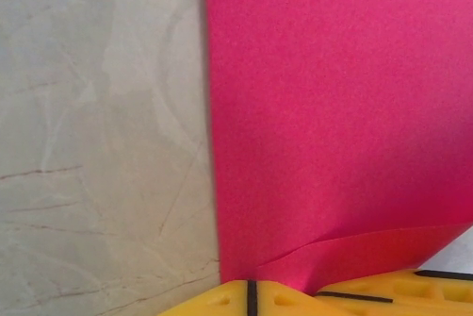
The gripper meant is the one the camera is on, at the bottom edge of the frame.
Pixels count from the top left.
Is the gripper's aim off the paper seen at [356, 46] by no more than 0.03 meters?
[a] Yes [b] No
[b]
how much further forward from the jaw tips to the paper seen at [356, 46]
1.8 centimeters.
